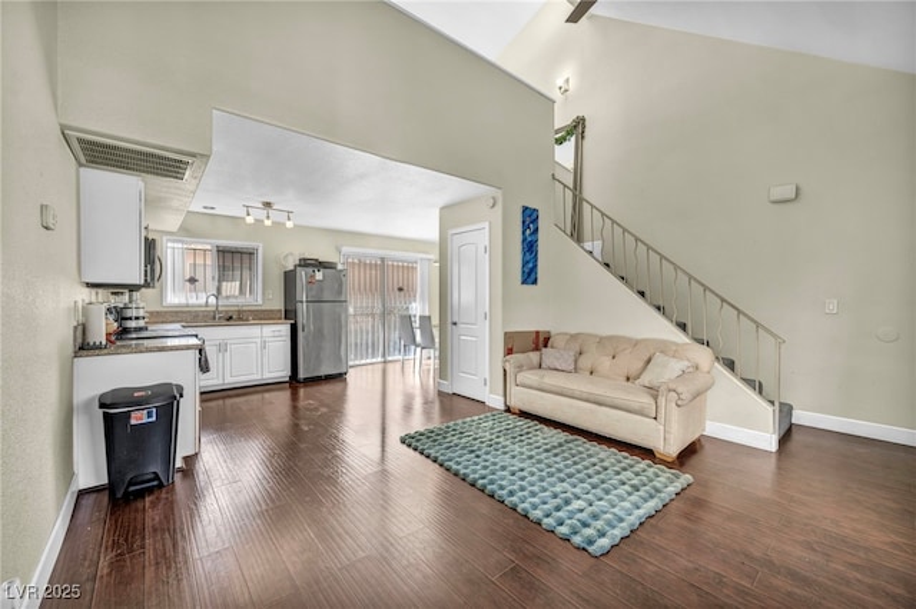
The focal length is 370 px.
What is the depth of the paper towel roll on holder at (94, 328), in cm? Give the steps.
Edge pixels: (94, 302), (94, 348)
Physical size ≈ 31.8 cm
Apparent size = 348 - 302 = 46 px
Distance from the camera = focal length · physical size / apparent size = 370 · 31.8 / 46 = 255.8 cm
